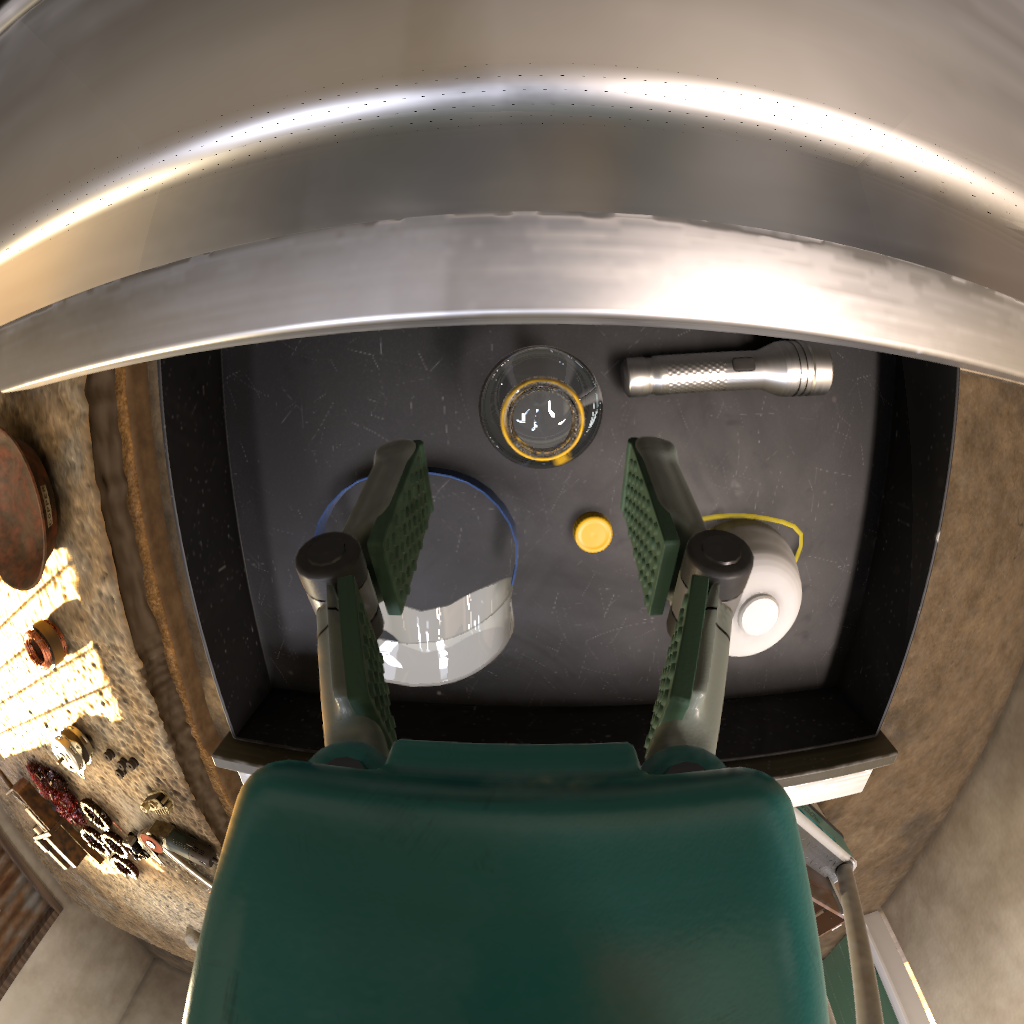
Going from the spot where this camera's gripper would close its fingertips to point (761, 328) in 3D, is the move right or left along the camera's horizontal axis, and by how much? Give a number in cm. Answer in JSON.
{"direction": "right", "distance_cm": 7.7}

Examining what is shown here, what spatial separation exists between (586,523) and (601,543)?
0.02 m

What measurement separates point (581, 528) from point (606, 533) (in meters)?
0.02

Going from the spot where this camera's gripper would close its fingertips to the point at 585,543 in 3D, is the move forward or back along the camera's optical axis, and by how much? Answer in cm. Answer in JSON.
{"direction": "forward", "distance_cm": 26.4}

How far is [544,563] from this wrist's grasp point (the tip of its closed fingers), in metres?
0.29

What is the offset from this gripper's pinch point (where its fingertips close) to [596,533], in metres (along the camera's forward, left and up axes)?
(0.261, -0.063, -0.021)

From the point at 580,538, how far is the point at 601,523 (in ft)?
0.07

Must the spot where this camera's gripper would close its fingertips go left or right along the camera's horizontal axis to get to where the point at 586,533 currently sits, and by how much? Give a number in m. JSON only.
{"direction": "right", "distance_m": 0.055}

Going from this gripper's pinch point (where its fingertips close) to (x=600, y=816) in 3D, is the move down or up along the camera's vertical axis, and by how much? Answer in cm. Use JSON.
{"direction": "down", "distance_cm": 3.6}

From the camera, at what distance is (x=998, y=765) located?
0.93m

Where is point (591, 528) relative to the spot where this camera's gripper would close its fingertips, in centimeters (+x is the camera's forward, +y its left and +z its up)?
(26.0, -5.9, -1.7)

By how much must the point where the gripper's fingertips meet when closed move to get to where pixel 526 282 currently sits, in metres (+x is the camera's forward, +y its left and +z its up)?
(0.006, -0.001, 0.065)

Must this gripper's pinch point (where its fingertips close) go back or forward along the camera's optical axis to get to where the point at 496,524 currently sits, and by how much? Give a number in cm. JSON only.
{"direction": "forward", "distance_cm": 27.6}

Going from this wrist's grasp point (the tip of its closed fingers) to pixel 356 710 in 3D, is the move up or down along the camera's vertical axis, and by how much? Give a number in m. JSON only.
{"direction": "down", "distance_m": 0.037}

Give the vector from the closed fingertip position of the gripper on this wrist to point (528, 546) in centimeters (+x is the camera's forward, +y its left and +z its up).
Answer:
(28.0, -1.0, -3.2)

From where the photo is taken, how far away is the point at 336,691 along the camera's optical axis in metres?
0.08

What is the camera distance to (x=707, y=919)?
0.121 feet

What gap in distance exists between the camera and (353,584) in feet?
0.32

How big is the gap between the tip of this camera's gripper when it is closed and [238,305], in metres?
0.12

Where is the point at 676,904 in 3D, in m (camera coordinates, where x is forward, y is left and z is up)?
(0.039, -0.017, -0.039)
